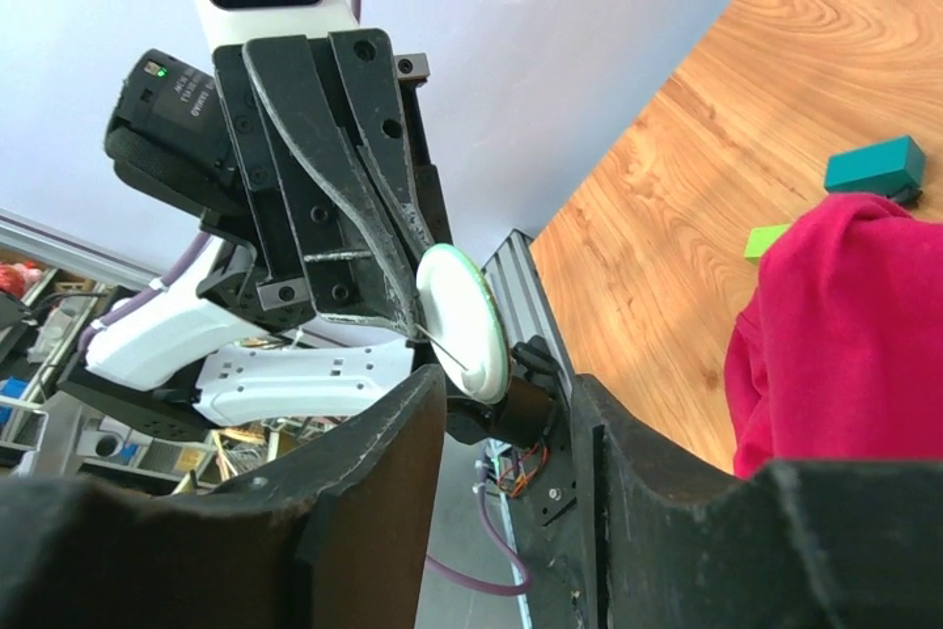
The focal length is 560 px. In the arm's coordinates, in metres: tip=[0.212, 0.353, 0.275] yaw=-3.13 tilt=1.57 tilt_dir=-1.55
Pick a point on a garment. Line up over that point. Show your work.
Garment: pixel (910, 350)
Where the gripper would land: (506, 379)
Gap right in the image: about 0.062 m
Gap up in the image: about 0.044 m
Image right, in the arm's axes = (cos(yaw), sin(yaw)) = (cos(-3.13), sin(-3.13)) = (-1.000, -0.012)
Image up, in the arm's axes = (-sin(yaw), cos(yaw)) = (0.012, -1.000)
Move = gap right * image right + gap up * image up = 0.062 * (-1.000, -0.012) + 0.044 * (0.012, -1.000) = (-0.061, -0.045) m
Target = tip + move = (0.212, 0.353) + (-0.061, -0.045) = (0.151, 0.308) m
Length of the move = sqrt((-0.061)^2 + (-0.045)^2) = 0.076 m
Already lined up (within 0.02 m)? 0.076 >= 0.02, so no
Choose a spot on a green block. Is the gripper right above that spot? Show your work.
Green block: pixel (879, 169)
Where the gripper would land: (506, 379)
Gap right in the image: about 0.078 m
Gap up in the image: about 0.208 m
Image right, in the arm's axes = (cos(yaw), sin(yaw)) = (cos(-3.13), sin(-3.13)) = (-1.000, -0.012)
Image up, in the arm's axes = (-sin(yaw), cos(yaw)) = (0.012, -1.000)
Move = gap right * image right + gap up * image up = 0.078 * (-1.000, -0.012) + 0.208 * (0.012, -1.000) = (-0.076, -0.209) m
Target = tip + move = (0.212, 0.353) + (-0.076, -0.209) = (0.136, 0.144) m
Length of the move = sqrt((-0.076)^2 + (-0.209)^2) = 0.222 m
Lined up (within 0.02 m)? 0.222 >= 0.02, so no
